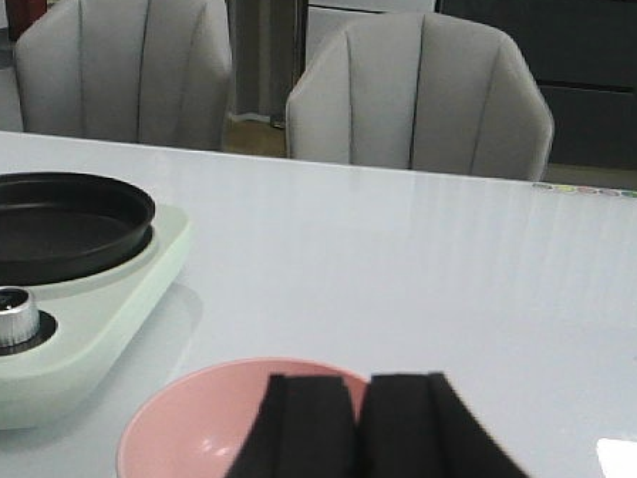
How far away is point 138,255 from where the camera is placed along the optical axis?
0.483 meters

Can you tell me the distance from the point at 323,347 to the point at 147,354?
0.121 metres

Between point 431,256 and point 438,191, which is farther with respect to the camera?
point 438,191

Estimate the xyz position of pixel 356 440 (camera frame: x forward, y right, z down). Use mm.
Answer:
(95, 5, 27)

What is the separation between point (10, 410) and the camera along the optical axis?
1.177 feet

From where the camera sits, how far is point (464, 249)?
2.220ft

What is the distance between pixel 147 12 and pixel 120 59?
4.88 inches

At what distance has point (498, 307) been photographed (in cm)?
57.1

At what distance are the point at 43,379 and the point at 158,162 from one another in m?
0.516

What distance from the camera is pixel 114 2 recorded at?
5.181 ft

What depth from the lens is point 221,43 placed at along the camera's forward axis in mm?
1502

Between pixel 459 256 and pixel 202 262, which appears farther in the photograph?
pixel 459 256

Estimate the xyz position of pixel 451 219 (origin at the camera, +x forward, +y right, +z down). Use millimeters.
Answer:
(747, 143, -21)

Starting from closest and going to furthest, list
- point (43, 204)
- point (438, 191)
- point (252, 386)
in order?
1. point (252, 386)
2. point (43, 204)
3. point (438, 191)

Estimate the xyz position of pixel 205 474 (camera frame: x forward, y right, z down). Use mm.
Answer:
(353, -56, 117)

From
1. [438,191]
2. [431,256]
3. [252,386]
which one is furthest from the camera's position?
[438,191]

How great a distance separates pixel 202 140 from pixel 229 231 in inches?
36.41

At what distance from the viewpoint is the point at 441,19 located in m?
1.325

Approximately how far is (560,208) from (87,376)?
59.8 cm

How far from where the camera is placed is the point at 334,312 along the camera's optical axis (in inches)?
21.52

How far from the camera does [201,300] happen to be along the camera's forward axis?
0.549 m

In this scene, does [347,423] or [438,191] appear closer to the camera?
[347,423]

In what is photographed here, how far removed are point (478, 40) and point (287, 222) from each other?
2.501 feet
